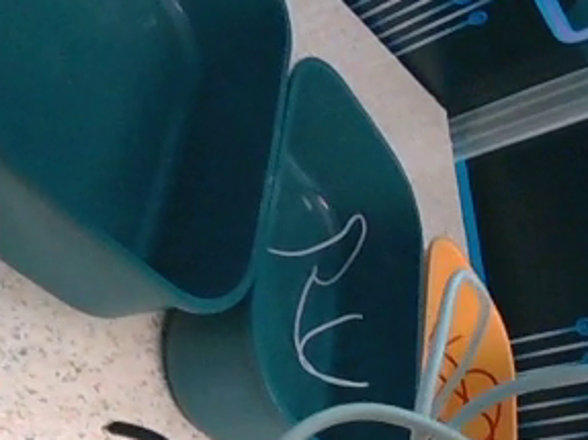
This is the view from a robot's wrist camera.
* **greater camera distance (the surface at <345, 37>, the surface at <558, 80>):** The surface at <558, 80>.
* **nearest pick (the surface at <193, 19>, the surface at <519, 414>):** The surface at <193, 19>.
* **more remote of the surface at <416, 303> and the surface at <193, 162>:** The surface at <416, 303>.
